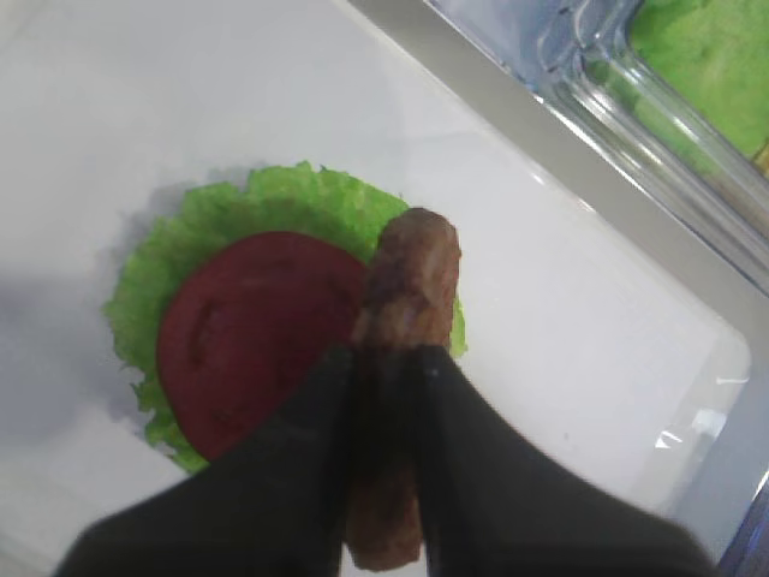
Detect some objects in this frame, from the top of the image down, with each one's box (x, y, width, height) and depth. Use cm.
1. clear plastic container: [430, 0, 339, 291], 20.8 cm
2. green lettuce leaf: [631, 0, 138, 157], 23.0 cm
3. green lettuce leaf: [103, 162, 364, 310], 20.1 cm
4. red tomato slice: [156, 232, 209, 228], 18.8 cm

